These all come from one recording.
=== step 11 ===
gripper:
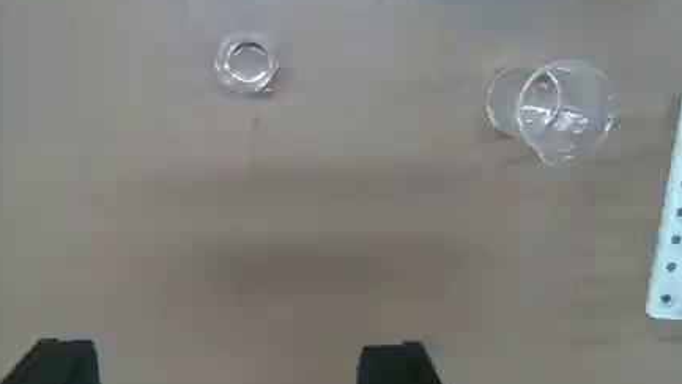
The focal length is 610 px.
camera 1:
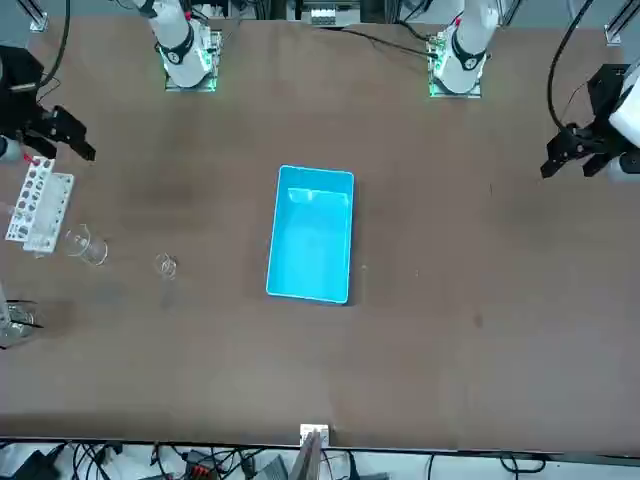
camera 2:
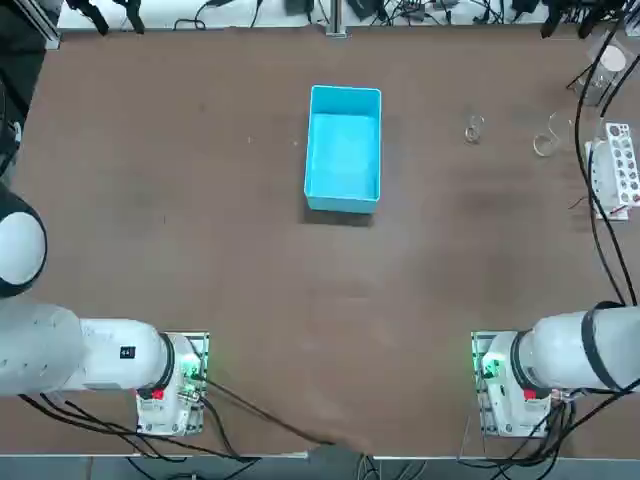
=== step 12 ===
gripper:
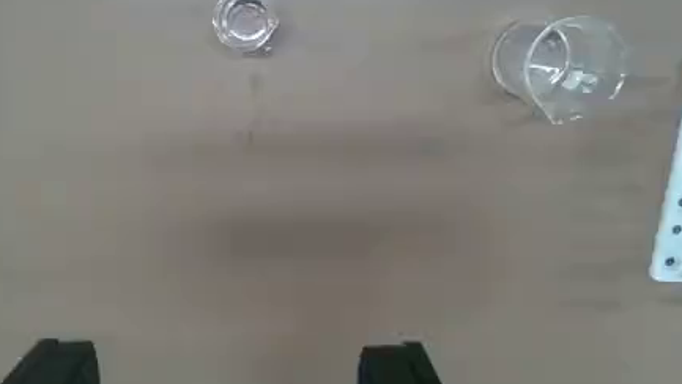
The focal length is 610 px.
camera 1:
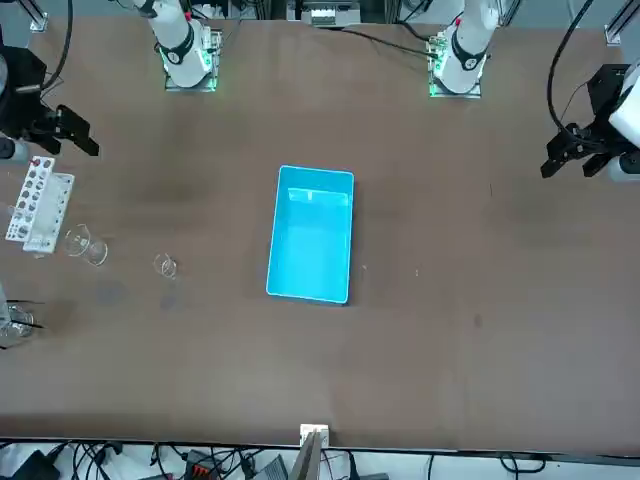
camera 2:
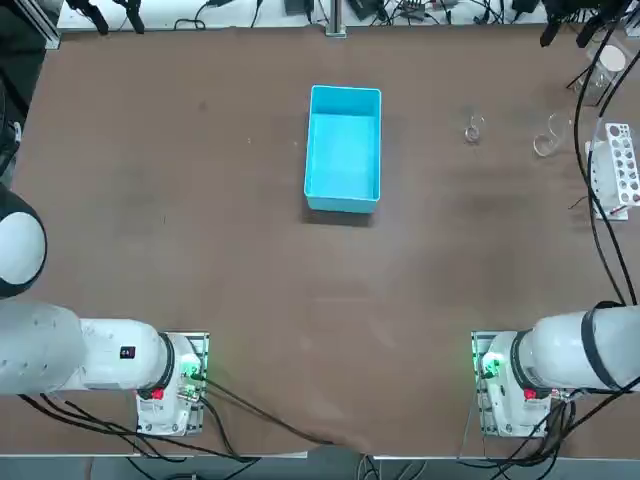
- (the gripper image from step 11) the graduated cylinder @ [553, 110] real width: 11 cm
